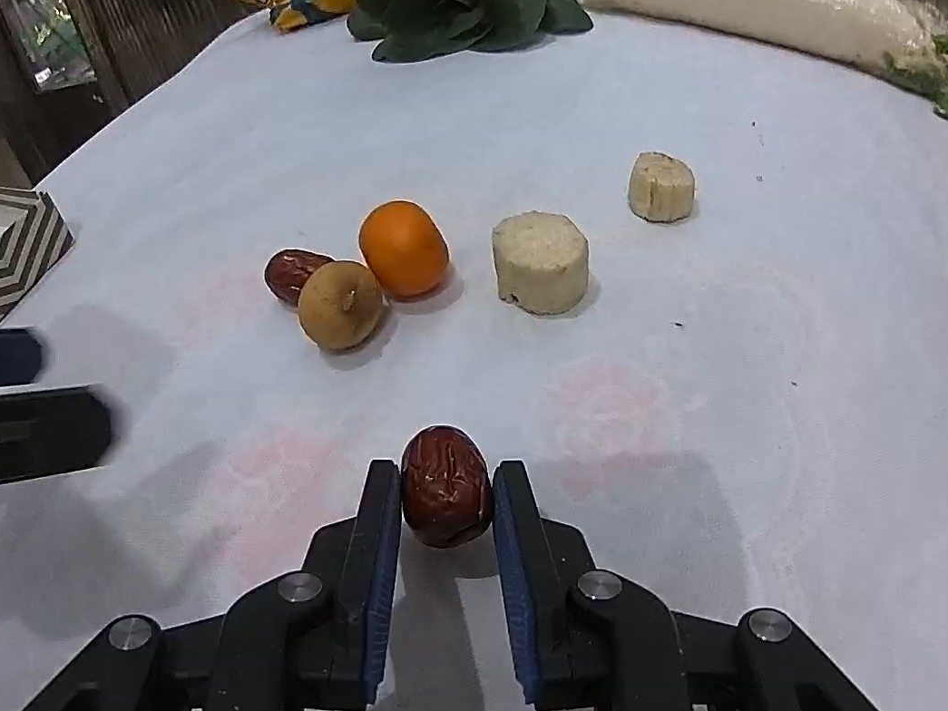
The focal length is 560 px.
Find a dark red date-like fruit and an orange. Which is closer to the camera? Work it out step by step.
Dark red date-like fruit: pixel (443, 470), depth ≈ 11.8 cm
Orange: pixel (403, 245), depth ≈ 17.3 cm
Depths: 11.8 < 17.3
Answer: dark red date-like fruit
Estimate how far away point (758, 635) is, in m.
0.062
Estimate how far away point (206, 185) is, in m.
0.279
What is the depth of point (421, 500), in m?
0.115
